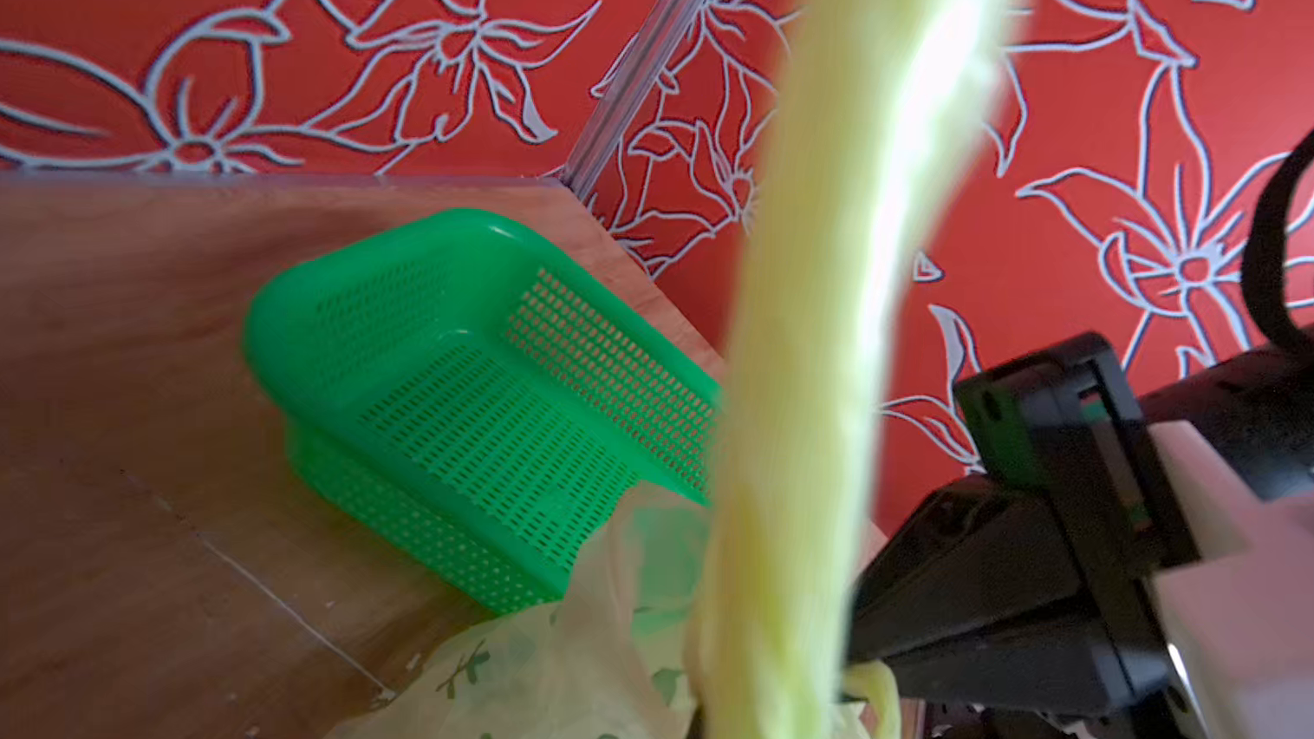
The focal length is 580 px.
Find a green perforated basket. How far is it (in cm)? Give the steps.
Pixel: (479, 393)
Endpoints: (371, 527), (583, 271)
Size in the image = sqrt((583 - 371)**2 + (527 - 271)**2) = 332 px
Actual size ~ 24.4 cm
Distance from the camera = focal length * actual size / size in the image = 580 * 24.4 / 332 = 42.6 cm
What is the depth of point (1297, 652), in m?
0.07
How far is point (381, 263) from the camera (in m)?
0.36
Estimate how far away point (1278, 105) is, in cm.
55.4
